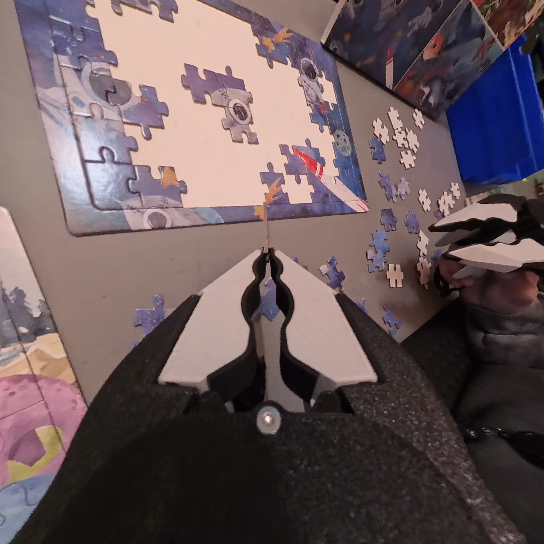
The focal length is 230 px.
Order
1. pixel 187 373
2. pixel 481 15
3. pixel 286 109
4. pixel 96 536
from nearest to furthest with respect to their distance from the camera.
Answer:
pixel 96 536 → pixel 187 373 → pixel 286 109 → pixel 481 15

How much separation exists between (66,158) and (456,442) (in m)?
0.223

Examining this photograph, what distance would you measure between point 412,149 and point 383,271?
241 mm

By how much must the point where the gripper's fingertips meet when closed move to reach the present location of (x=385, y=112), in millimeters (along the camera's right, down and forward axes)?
(178, -235, 205)

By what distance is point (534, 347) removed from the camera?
12.14 inches

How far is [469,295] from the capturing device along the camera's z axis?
12.65 inches

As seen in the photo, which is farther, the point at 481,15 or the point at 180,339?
the point at 481,15

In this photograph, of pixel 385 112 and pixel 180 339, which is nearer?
pixel 180 339

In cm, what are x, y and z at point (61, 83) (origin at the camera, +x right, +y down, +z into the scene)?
(-13.5, -12.1, 14.7)

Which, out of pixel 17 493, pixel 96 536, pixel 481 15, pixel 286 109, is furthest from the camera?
pixel 481 15

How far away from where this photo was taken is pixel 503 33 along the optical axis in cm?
34.0

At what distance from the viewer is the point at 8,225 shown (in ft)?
0.412

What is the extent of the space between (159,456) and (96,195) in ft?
0.537

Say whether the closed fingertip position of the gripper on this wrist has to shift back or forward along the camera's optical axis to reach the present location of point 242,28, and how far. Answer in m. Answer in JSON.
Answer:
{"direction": "forward", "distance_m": 0.076}

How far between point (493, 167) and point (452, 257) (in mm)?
395

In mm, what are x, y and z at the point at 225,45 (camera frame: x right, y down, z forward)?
(-44, -214, 216)

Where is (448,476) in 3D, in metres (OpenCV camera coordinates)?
(0.036, 0.042, 0.046)

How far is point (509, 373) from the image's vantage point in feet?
1.032

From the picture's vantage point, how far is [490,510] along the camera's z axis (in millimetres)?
43

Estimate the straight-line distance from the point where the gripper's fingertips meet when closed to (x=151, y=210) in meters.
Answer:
0.093

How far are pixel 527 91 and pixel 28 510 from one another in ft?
3.165

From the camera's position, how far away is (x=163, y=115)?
7.03 inches

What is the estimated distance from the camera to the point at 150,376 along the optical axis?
6.4cm

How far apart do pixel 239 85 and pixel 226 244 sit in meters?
0.157

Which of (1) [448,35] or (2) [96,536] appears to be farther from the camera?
(1) [448,35]

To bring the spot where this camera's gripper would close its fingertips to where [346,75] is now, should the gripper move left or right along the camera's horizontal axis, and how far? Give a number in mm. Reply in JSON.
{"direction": "right", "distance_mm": 102}

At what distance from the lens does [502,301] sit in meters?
0.292
